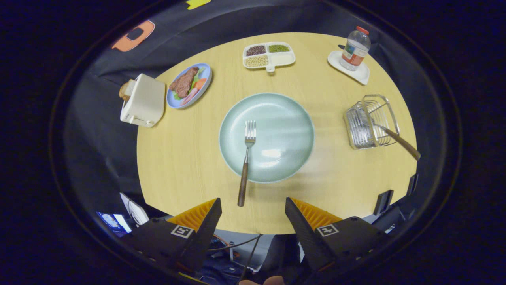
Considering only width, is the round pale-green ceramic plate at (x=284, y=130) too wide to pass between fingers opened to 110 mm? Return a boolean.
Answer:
true
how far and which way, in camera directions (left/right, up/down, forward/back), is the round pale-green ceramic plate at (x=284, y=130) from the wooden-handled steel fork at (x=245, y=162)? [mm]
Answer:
83 mm to the right, 76 mm up and 6 mm forward
